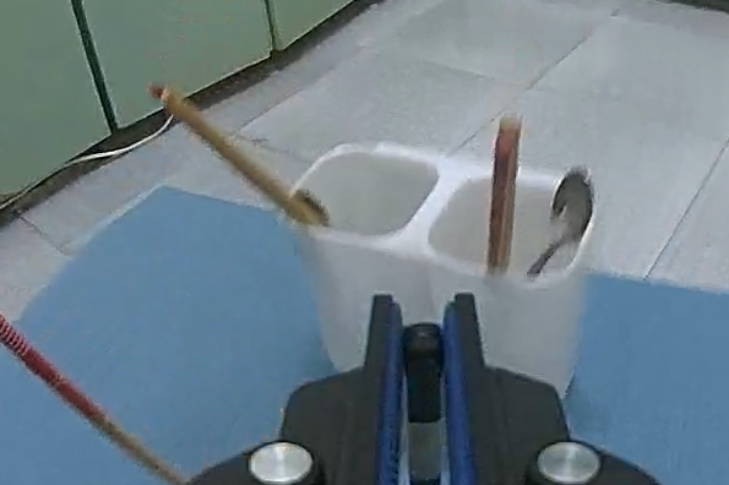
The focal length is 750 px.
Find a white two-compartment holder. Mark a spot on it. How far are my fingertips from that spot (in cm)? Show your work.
Where the fingertips would meet: at (427, 344), depth ≈ 12.9 cm
White two-compartment holder: at (366, 250), depth ≈ 34.5 cm
Ahead = object depth - fingertip depth = 34.5 - 12.9 = 21.6 cm
Right of the fingertips ≈ -2.6 cm
Down from the fingertips ≈ 1.6 cm
Distance = √(ahead² + right² + down²) = √(21.6² + (-2.6)² + 1.6²) = 21.8 cm
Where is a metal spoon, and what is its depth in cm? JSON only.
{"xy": [571, 211], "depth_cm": 35.3}
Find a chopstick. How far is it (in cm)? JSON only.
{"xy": [298, 205], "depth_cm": 35.7}
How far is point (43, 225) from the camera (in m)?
1.419
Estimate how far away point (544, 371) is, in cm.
36.0
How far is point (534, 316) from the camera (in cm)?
33.1
